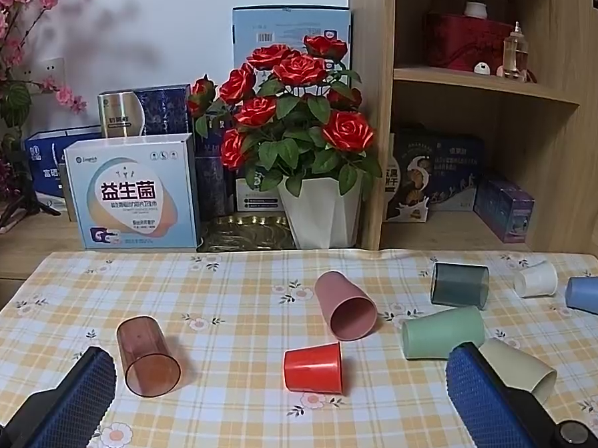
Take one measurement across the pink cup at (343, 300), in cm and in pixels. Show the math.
Actual span ≈ 11.2 cm
Endpoints: (329, 271), (362, 337)
Span in the image = √((362 - 329)² + (337 - 271)²) = 74 px
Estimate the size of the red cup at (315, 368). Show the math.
Actual span ≈ 6.7 cm
Endpoints: (283, 368), (341, 368)
Span in the image = 341 - 283 = 58 px
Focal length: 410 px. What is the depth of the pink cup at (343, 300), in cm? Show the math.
Depth = focal length · actual span / span in the image = 410 · 11.2 / 74 = 62.1 cm
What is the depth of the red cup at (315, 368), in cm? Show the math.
Depth = focal length · actual span / span in the image = 410 · 6.7 / 58 = 47.4 cm
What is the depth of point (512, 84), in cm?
62.8
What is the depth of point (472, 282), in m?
0.598
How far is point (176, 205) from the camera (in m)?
0.831
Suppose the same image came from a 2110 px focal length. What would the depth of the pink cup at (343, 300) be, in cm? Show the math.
Depth = focal length · actual span / span in the image = 2110 · 11.2 / 74 = 319.4 cm
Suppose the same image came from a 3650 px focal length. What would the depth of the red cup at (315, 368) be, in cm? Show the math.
Depth = focal length · actual span / span in the image = 3650 · 6.7 / 58 = 421.6 cm
